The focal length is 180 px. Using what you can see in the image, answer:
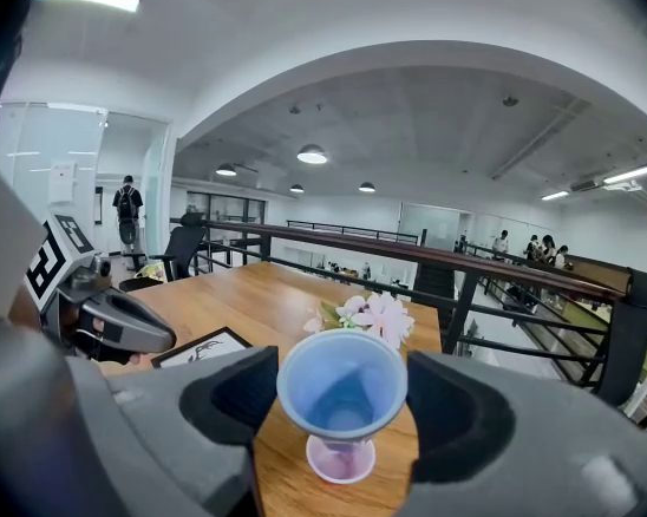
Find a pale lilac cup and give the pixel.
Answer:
(341, 463)

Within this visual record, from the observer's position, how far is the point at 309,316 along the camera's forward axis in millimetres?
551

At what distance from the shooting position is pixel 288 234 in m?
1.128

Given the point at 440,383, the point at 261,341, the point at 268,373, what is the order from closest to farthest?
the point at 440,383 < the point at 268,373 < the point at 261,341

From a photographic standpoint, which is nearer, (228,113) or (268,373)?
(268,373)

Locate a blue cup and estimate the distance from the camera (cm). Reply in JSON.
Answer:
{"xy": [344, 387], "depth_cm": 9.6}

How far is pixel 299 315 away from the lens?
0.552 metres

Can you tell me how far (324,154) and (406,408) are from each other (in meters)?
3.216

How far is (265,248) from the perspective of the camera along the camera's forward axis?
129.3cm

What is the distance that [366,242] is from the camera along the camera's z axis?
891 mm

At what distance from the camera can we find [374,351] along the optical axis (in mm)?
92

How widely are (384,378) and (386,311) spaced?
194mm

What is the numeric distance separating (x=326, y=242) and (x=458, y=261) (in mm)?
681

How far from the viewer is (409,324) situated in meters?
0.261

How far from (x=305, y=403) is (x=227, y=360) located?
0.178 ft

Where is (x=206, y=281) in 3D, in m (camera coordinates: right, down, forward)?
(-0.520, 0.100, 0.716)

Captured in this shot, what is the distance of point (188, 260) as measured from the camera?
1467mm

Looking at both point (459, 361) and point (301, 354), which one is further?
point (301, 354)

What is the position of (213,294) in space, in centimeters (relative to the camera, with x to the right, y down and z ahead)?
(-41.9, 13.4, 61.7)
